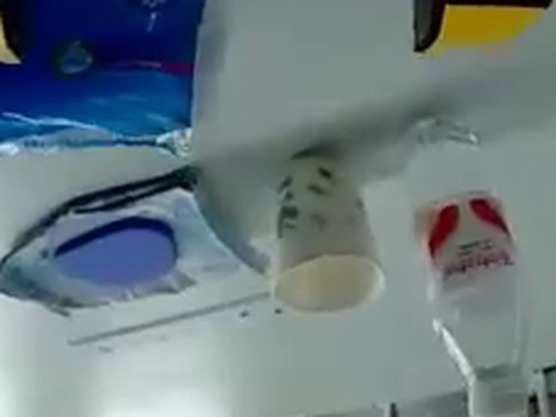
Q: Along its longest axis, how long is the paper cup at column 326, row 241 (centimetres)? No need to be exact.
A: My estimate is 10 cm.
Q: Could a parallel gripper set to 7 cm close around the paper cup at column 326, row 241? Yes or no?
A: yes
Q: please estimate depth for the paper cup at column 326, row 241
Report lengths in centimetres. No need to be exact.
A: I'd estimate 28 cm.
